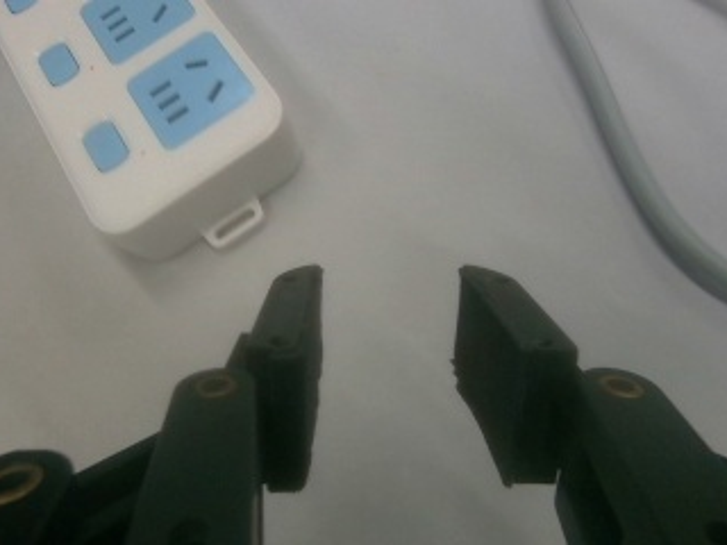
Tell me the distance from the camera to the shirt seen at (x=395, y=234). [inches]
not in the image
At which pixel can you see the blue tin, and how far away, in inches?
not visible
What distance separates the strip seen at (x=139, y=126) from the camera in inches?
6.1 inches
